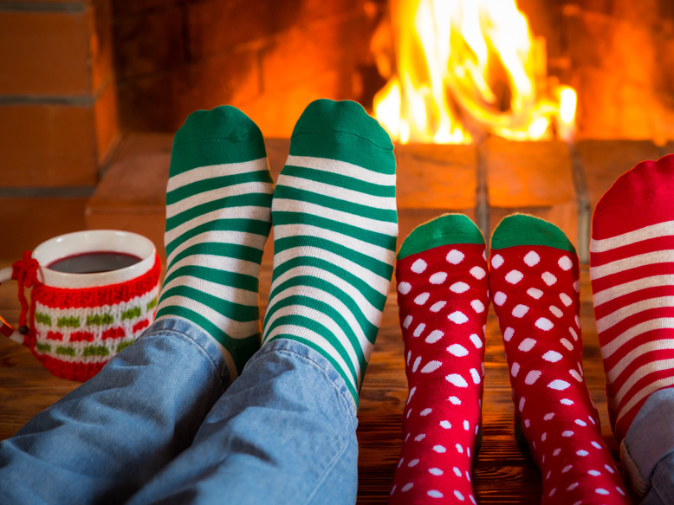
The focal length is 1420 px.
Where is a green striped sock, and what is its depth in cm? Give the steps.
Location: (333, 236)
Opposite edges: (339, 102), (353, 398)
Size in pixels = √((353 − 339)² + (398 − 102)²) = 296 px
Real size ≈ 25.3 cm
Depth = focal length × real size ÷ size in pixels = 1420 × 25.3 ÷ 296 = 121.4 cm
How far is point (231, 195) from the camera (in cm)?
123.5
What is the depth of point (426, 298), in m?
1.199
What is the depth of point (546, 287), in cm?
120.8
